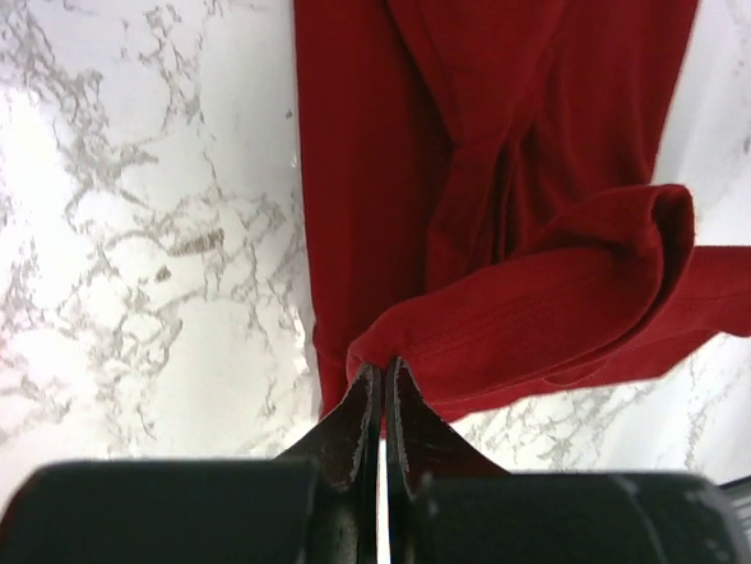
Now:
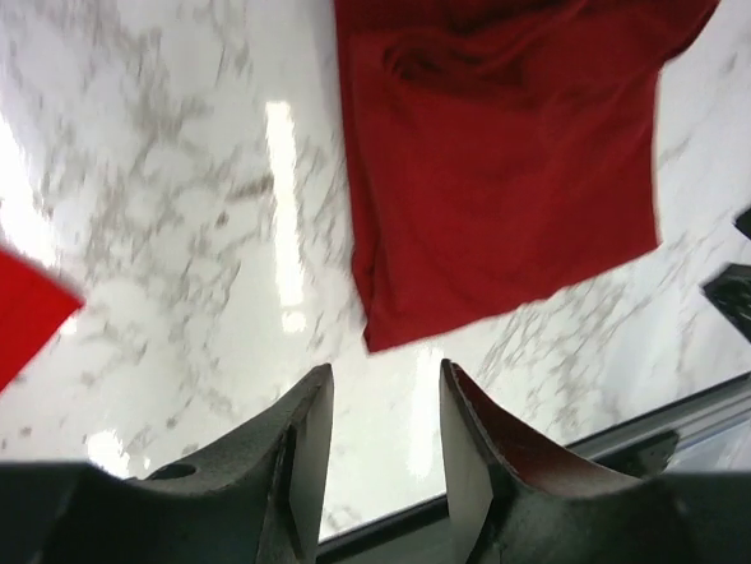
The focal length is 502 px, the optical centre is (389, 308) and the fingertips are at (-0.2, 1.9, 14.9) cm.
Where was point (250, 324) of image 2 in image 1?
[192, 387]
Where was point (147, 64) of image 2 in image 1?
[83, 108]
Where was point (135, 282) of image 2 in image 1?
[60, 335]
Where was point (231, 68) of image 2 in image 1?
[179, 117]
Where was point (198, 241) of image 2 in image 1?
[134, 295]
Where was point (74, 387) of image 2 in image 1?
out of view
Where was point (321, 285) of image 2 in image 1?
[275, 350]
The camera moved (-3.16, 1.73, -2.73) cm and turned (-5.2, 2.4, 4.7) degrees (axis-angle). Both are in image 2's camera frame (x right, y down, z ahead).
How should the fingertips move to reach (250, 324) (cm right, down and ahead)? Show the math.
Match in image 1: (192, 387)
Lens distortion: small
Without the rotation = (192, 387) rotated by (5.2, -2.4, -4.7) degrees = (175, 359)
Shift in x = 175 - 250 = -75 px
Pixels from centre = 175 - 389 = -214 px
Depth = (focal length * move right - pixels from centre * move ahead) / shift = (502 * (-3.16) - (-214) * (-2.73)) / (-75) = (-1586.32 - 584.22) / (-75) = -2170.54 / (-75) = 28.9 cm
Right of the camera = (x - centre x) * depth / focal length = (250 - 389) * 28.9 / 502 = -8.0 cm
Down from the camera = (y - centre y) * depth / focal length = (324 - 308) * 28.9 / 502 = 0.9 cm
From the fingertips = (right, down, depth) - fingertips = (-8.0, 0.9, 28.9) - (-0.2, 1.9, 14.9) = (-7.8, -1.0, 14.0) cm
If I closed now, would that point be between the fingertips? no
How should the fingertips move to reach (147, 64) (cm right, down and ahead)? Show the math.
Match in image 1: (83, 108)
Lens distortion: small
Without the rotation = (83, 108) rotated by (5.2, -2.4, -4.7) degrees = (22, 75)
Shift in x = 22 - 147 = -125 px
Pixels from centre = 22 - 389 = -367 px
Depth = (focal length * move right - pixels from centre * move ahead) / shift = (502 * (-3.16) - (-367) * (-2.73)) / (-125) = (-1586.32 - 1001.91) / (-125) = -2588.23 / (-125) = 20.7 cm
Right of the camera ~ -10.1 cm
Down from the camera ~ -10.2 cm
From the fingertips = (right, down, depth) - fingertips = (-10.1, -10.2, 20.7) - (-0.2, 1.9, 14.9) = (-9.9, -12.1, 5.8) cm
If I closed now, would that point be between the fingertips? no
